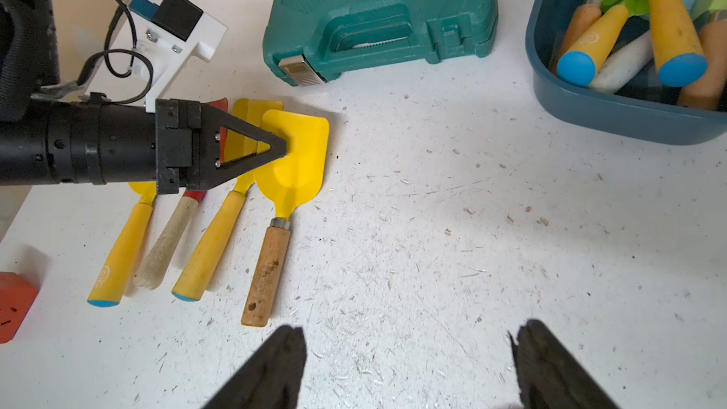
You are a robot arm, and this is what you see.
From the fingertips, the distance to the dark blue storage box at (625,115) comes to 211 mm.
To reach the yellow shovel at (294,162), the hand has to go left.
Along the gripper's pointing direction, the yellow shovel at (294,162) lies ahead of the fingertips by 222 mm.
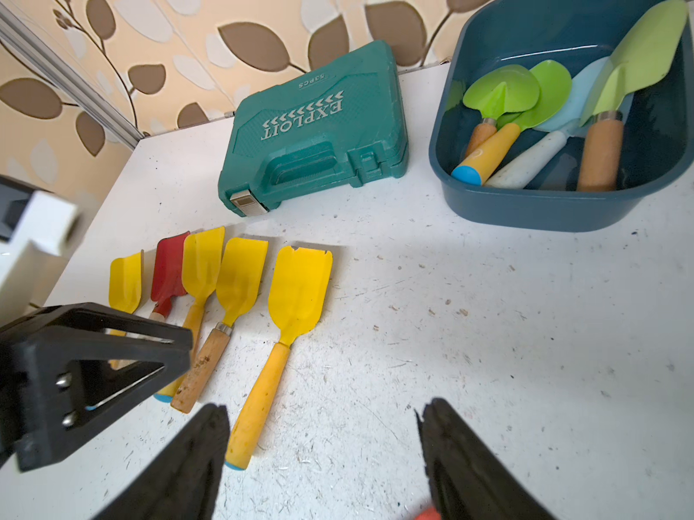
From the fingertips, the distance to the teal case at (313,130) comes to 320 mm.
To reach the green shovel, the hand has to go right.
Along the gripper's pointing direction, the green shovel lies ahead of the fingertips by 206 mm.
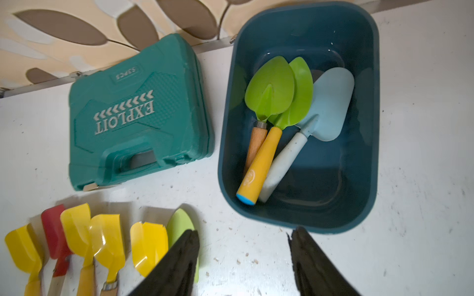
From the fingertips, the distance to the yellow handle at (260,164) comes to 119 mm.
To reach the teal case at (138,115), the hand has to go left.
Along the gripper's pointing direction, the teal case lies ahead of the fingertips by 184 mm.
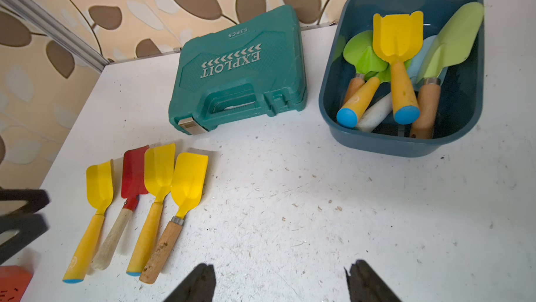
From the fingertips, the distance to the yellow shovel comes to 337 mm.
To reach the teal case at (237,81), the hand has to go left.
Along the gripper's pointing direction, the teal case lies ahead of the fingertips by 281 mm.
